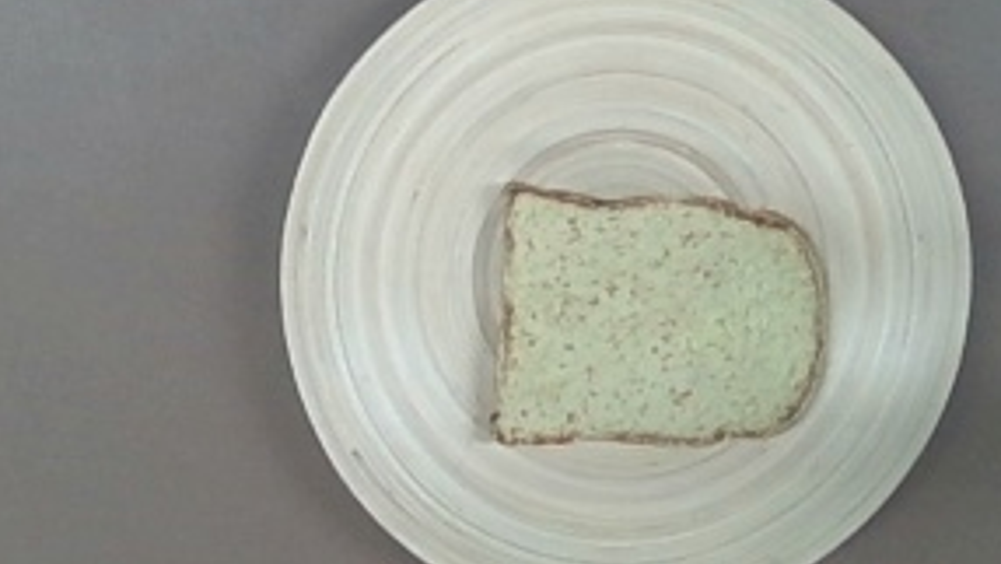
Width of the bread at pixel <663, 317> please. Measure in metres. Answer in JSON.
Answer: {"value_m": 0.143}
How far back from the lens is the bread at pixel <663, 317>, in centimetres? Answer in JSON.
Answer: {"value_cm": 60.7}
